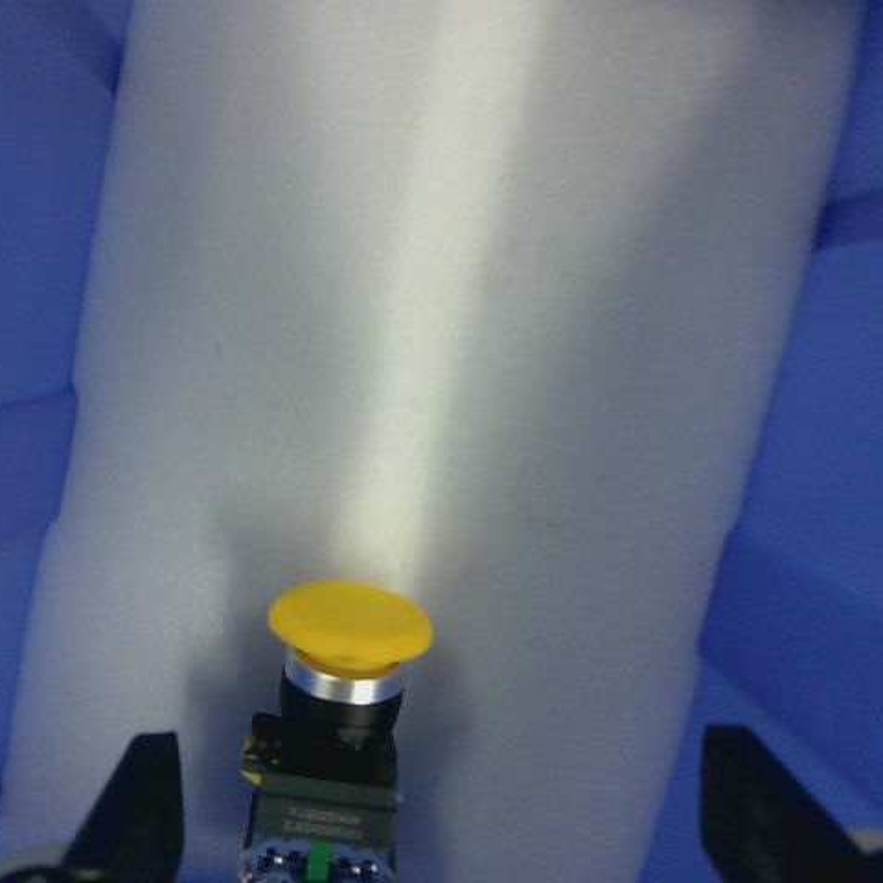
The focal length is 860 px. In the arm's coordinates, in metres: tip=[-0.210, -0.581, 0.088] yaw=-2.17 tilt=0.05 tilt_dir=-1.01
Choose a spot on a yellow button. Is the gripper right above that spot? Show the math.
Yellow button: pixel (355, 630)
Going straight down, the gripper lands at: (420, 675)
Gap right in the picture ≈ -0.015 m
Gap up in the picture ≈ 0.011 m
Picture right, in the arm's axes = (cos(yaw), sin(yaw)) = (cos(-2.17), sin(-2.17)) = (-0.564, -0.826)
Picture up, in the arm's axes = (-sin(yaw), cos(yaw)) = (0.826, -0.564)
Move = gap right × picture right + gap up × picture up = -0.015 × (-0.564, -0.826) + 0.011 × (0.826, -0.564) = (0.018, 0.006) m
New position = tip + move = (-0.210, -0.581) + (0.018, 0.006) = (-0.192, -0.575) m
Length of the move = √(0.018² + 0.006²) = 0.019 m
Lined up (within 0.02 m)? 0.019 < 0.02, so yes
